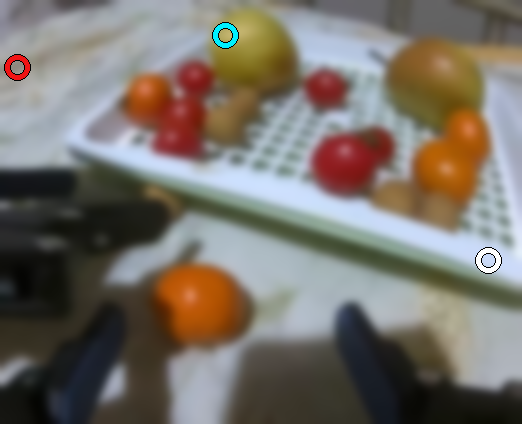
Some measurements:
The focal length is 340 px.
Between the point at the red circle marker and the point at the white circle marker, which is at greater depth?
point at the red circle marker
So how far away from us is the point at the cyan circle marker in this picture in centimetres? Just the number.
22.3
